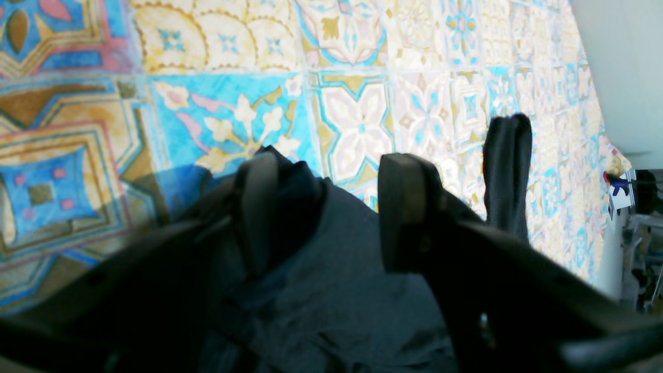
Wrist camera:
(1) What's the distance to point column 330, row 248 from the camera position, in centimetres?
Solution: 16.4
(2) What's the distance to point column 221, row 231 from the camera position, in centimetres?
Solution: 8.1
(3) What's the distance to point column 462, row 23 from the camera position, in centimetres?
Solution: 31.1
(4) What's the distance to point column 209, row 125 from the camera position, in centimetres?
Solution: 14.9
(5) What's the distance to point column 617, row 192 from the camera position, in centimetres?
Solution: 89.1
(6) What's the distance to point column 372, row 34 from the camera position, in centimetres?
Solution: 22.5
